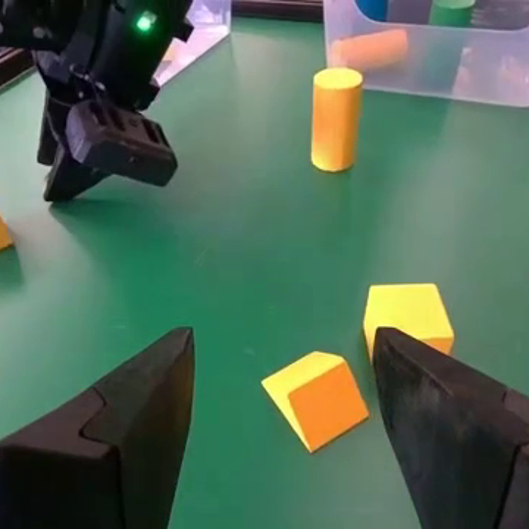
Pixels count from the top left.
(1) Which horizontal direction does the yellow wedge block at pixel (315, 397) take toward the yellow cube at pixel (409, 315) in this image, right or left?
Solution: right
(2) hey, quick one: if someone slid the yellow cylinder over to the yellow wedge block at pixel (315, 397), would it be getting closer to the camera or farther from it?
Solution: closer
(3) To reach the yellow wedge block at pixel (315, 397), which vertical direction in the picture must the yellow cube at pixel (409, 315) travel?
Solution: down
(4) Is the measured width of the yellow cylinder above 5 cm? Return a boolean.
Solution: false
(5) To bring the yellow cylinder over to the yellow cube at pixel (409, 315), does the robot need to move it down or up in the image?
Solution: down
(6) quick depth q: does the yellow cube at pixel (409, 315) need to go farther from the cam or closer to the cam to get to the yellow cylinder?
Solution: farther
